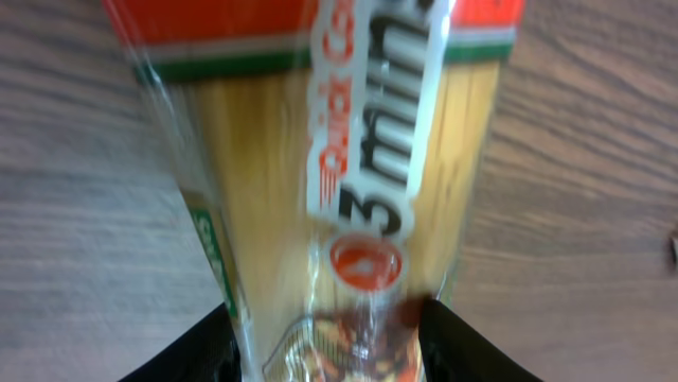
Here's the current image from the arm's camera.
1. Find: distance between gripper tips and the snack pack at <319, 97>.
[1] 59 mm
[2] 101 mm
[1] 59 mm
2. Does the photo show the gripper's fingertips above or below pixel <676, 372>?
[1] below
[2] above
[2] above
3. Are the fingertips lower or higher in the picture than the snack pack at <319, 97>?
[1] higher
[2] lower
[2] lower
